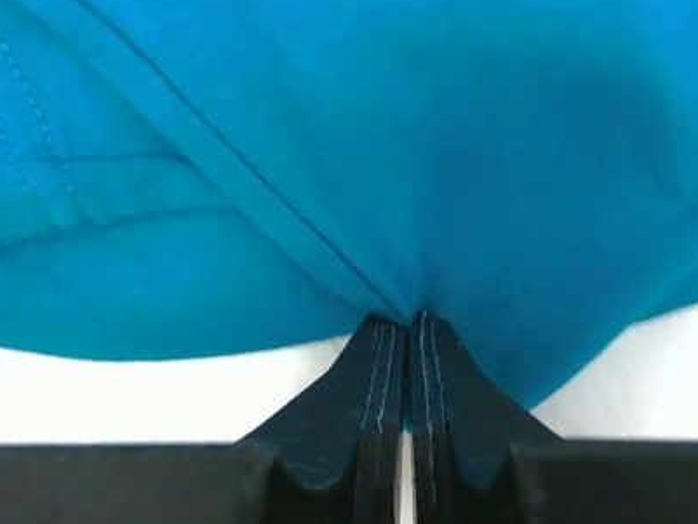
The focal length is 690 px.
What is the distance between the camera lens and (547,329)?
0.139m

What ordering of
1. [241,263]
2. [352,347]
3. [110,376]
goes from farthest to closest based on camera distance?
1. [110,376]
2. [241,263]
3. [352,347]

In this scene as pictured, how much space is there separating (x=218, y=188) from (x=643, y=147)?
8.2 centimetres

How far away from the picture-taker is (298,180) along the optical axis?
13.2 centimetres

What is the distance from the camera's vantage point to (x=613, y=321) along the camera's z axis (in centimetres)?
13.9

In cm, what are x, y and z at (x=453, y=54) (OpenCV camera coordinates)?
(1.9, -3.8, 12.4)

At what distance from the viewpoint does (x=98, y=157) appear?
0.136 metres

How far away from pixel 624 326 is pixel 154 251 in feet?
0.322

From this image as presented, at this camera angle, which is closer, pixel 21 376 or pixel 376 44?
pixel 376 44

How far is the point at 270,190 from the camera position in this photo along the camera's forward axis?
0.437ft

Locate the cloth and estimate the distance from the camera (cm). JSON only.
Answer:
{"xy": [378, 49], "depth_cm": 12.4}

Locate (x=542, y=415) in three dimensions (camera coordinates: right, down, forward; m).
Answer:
(0.045, 0.036, 0.159)

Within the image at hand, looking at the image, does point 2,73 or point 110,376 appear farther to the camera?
point 110,376

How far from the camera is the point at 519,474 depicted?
34 mm

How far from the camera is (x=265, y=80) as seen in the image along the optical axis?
12.7cm

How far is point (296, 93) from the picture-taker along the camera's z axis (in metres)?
0.127

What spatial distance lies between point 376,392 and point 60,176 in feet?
0.259

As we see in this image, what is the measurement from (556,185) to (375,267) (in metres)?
0.039
